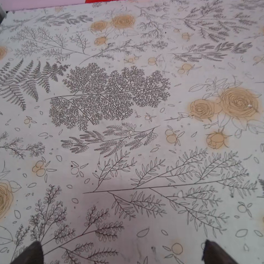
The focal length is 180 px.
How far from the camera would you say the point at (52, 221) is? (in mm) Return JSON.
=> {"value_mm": 162}
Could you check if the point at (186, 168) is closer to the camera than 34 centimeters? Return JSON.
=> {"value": true}
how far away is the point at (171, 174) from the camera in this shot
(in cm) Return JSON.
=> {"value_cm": 17.7}
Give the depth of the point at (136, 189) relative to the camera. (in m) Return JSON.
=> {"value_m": 0.172}
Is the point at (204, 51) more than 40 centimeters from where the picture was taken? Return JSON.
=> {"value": false}
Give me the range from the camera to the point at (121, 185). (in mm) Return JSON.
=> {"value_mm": 175}
